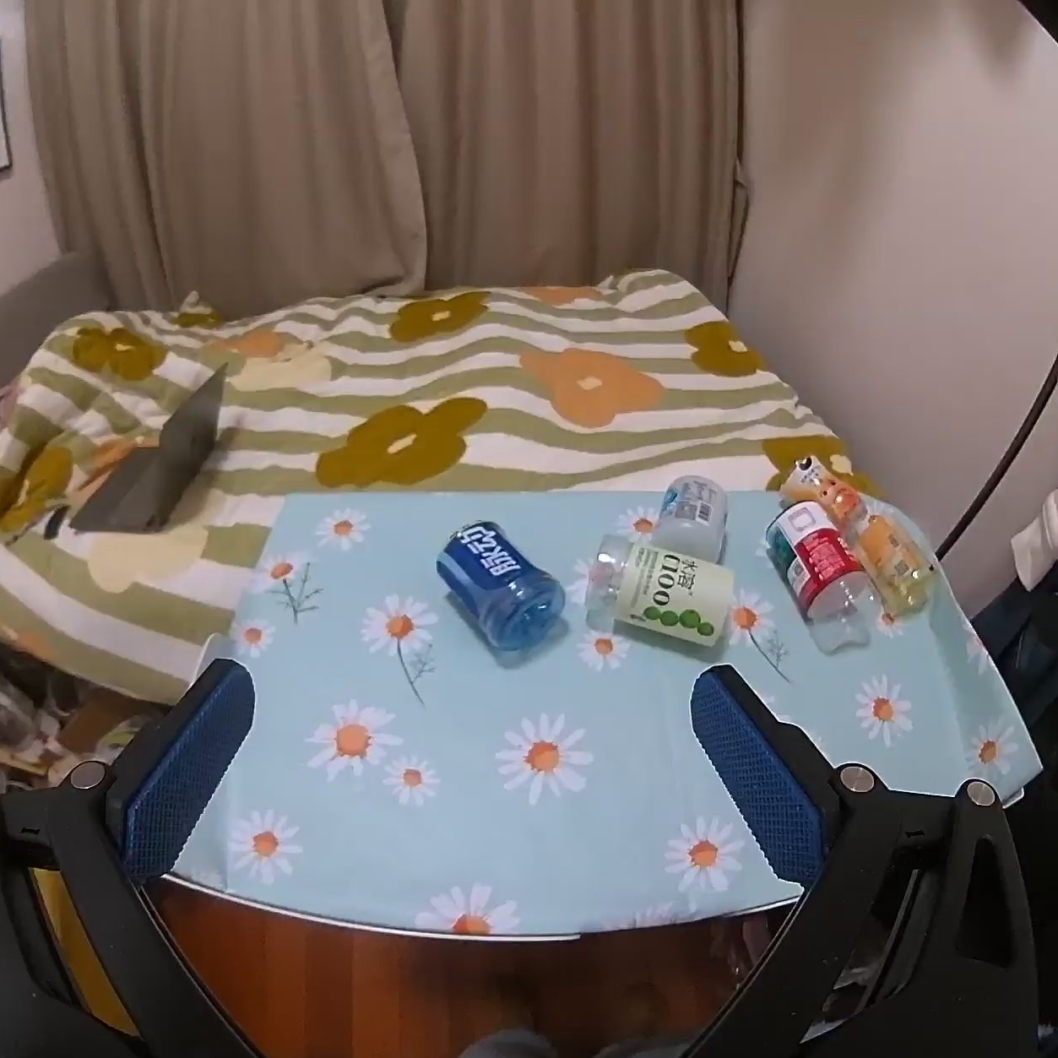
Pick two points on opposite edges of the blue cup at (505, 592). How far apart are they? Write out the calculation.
Physical size ≈ 11.1 cm
Opposite edges: (456, 532), (547, 644)
Size in the image = √((547 - 456)² + (644 - 532)²) = 144 px
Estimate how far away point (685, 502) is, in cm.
41.4
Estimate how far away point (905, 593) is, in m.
0.354
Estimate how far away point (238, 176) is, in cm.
120.9
